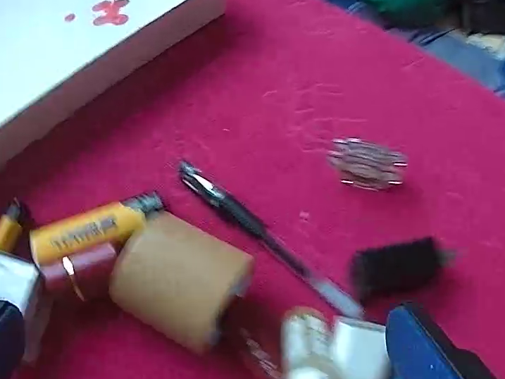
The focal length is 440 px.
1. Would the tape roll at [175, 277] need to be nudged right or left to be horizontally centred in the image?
right
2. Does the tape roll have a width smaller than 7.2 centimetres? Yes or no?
yes
